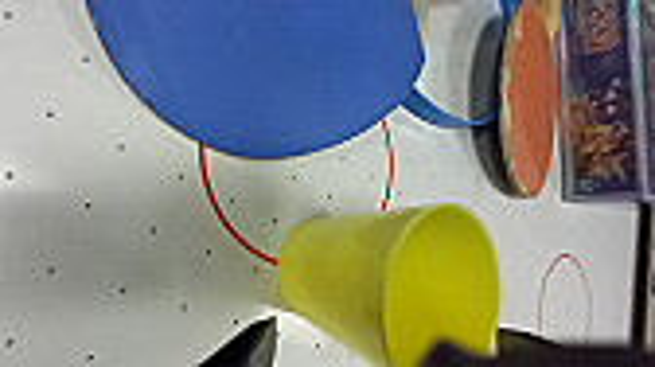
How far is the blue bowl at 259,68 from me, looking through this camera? 6.5 in
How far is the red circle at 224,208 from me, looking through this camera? 6.6 in
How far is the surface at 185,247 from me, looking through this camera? 6.2 in
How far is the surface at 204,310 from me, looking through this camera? 6.3 in
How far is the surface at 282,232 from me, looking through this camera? 7.3 in
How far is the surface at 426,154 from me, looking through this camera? 10.0 in
